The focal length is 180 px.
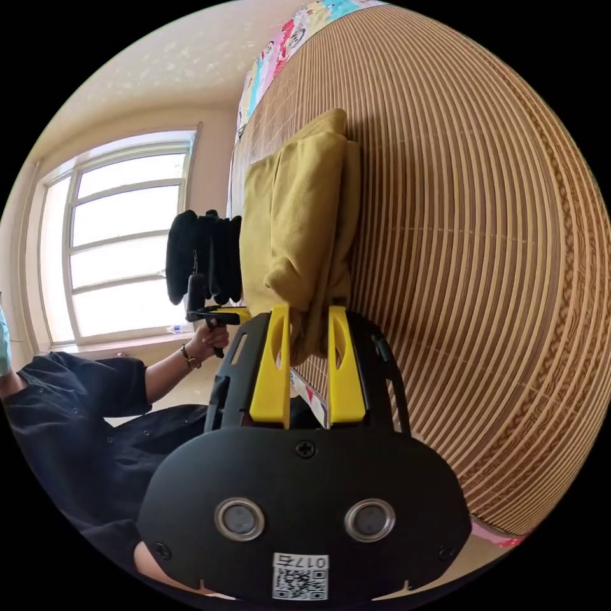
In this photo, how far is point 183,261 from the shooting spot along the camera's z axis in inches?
24.93

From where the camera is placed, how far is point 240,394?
6.6cm

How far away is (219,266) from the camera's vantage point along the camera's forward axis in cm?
72.8

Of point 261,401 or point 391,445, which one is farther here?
point 261,401

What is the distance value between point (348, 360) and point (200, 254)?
797 millimetres

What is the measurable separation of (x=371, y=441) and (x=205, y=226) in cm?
84.7

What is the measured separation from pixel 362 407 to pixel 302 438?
0.092 ft

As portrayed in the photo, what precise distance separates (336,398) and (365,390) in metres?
0.013

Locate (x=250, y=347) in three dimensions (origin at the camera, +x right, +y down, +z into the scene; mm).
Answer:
(-27, 17, 87)

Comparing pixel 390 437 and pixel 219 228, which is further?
pixel 219 228

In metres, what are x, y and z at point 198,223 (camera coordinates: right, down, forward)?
(-0.442, -0.380, 0.617)

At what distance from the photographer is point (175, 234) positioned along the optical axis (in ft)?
1.856

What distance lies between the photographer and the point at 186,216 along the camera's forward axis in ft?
1.857

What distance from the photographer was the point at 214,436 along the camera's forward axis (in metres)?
0.046

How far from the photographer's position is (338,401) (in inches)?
2.56

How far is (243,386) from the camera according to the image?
0.069 metres

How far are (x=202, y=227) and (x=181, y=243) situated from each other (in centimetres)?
11.2

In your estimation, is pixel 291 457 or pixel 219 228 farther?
pixel 219 228

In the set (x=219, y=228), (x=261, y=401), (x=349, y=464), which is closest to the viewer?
(x=349, y=464)

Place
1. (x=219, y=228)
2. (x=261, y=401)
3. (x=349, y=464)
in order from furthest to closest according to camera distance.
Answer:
(x=219, y=228) > (x=261, y=401) > (x=349, y=464)

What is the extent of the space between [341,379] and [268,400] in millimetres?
32

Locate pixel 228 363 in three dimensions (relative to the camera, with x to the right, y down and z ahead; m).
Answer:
(-0.036, 0.024, 0.079)

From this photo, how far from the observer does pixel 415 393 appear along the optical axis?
3.96 inches
